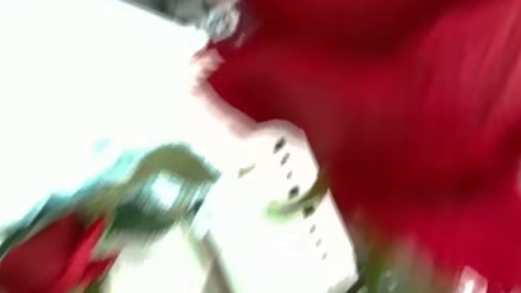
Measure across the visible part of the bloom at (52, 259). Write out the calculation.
Actual size ≈ 4.6 cm
Endpoints: (36, 233), (71, 291)
Size in the image = √((71 - 36)² + (291 - 233)²) = 68 px
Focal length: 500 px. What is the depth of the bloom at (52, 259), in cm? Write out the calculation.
Distance = focal length × actual size / size in the image = 500 × 4.6 / 68 = 33.8 cm
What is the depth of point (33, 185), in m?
0.413
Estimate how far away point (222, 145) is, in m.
0.761
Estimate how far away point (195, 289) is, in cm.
57.0
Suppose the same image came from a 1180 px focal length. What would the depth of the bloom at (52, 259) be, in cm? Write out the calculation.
Distance = focal length × actual size / size in the image = 1180 × 4.6 / 68 = 79.8 cm
